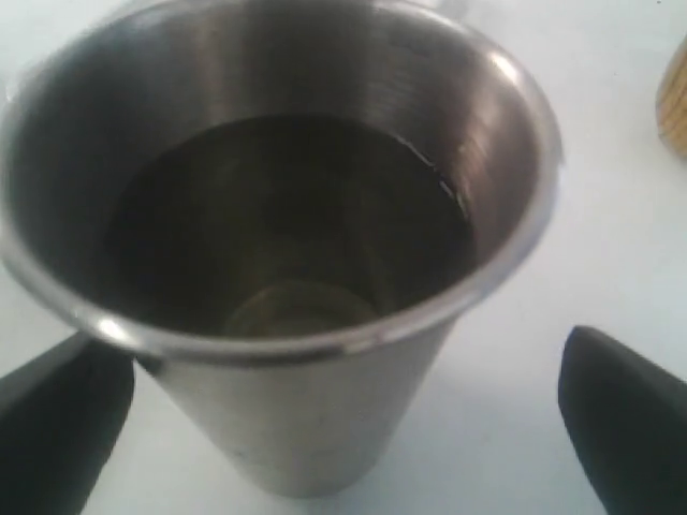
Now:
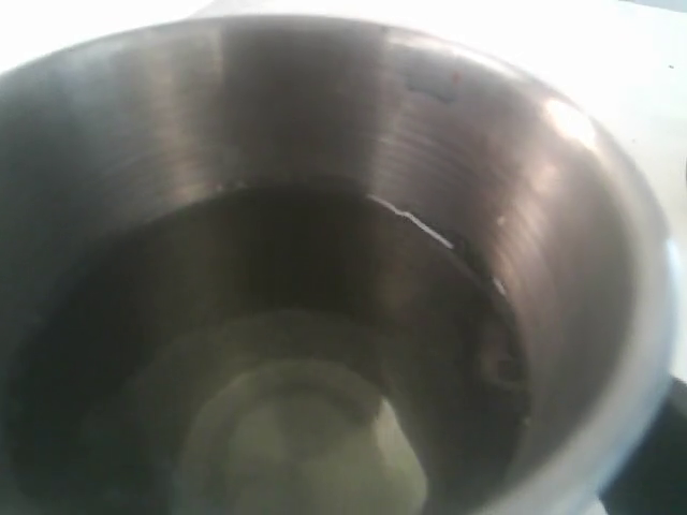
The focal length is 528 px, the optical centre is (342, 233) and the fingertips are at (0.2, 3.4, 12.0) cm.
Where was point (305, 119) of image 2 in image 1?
[310, 66]
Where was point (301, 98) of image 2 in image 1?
[306, 49]
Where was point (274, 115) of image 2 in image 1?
[285, 63]
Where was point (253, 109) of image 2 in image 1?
[269, 59]
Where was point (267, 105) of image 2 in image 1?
[280, 55]
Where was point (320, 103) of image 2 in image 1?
[321, 53]
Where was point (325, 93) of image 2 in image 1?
[326, 45]
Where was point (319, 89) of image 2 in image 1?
[320, 42]
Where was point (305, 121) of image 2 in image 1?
[310, 68]
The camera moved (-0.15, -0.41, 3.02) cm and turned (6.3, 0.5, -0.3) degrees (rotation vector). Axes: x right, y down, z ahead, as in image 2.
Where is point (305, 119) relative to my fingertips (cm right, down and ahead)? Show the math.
Same point in image 1: (310, 66)
Lens distortion: small
Corrected for the turn = (310, 66) rotated by (-6.3, -0.5, 0.3) degrees = (307, 128)
Parallax in y = 128 - 119 = 9 px, too small to triangulate
Depth by eye ~ 10.5 cm
Right of the camera = (x - centre x) * depth / focal length = (305 - 342) * 10.5 / 528 = -0.7 cm
Down from the camera = (y - centre y) * depth / focal length = (119 - 233) * 10.5 / 528 = -2.3 cm
Offset = (right, down, depth) - fingertips = (-0.7, -2.3, 10.5) - (0.2, 3.4, 12.0) = (-0.9, -5.7, -1.5) cm
If I closed now, would that point be between the fingertips? no
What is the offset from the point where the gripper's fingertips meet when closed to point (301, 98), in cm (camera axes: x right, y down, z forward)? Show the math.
Same point in image 1: (306, 49)
Lens distortion: small
Corrected for the turn = (306, 49) rotated by (-6.3, -0.5, 0.3) degrees = (303, 112)
Parallax in y = 112 - 98 = 14 px
Pixels from centre = 112 - 233 = -121 px
Depth = (focal length * move down - pixels from centre * move ahead) / parallax = (528 * (-0.41) - (-121) * 3.02) / 14 = (-216.48 - (-365.42)) / 14 = 148.94 / 14 = 10.6 cm
Right of the camera = (x - centre x) * depth / focal length = (301 - 342) * 10.6 / 528 = -0.8 cm
Down from the camera = (y - centre y) * depth / focal length = (98 - 233) * 10.6 / 528 = -2.7 cm
Offset = (right, down, depth) - fingertips = (-0.8, -2.7, 10.6) - (0.2, 3.4, 12.0) = (-1.0, -6.1, -1.4) cm
If I closed now, would that point be between the fingertips? no
